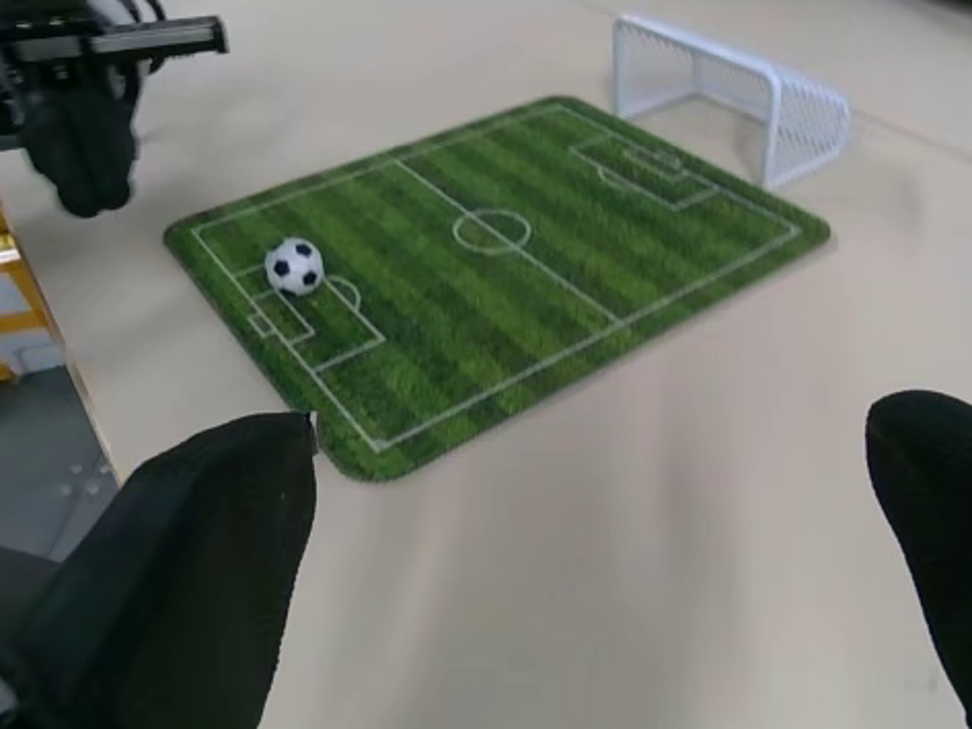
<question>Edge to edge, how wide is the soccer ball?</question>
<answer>2.1 centimeters</answer>
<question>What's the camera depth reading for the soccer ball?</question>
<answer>31.7 centimeters</answer>
